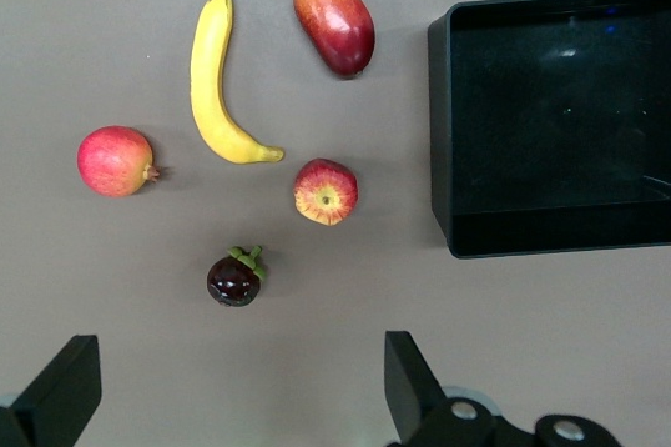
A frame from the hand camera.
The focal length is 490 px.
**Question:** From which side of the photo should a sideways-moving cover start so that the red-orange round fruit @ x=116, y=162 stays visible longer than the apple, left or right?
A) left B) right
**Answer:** B

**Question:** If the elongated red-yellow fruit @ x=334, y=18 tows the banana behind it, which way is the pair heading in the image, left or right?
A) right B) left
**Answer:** A

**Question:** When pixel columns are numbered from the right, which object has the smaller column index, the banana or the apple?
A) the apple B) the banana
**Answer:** A

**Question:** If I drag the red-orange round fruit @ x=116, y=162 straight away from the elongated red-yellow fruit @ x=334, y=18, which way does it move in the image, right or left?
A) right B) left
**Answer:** B

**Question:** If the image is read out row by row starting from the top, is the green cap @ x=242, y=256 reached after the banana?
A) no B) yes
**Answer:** B

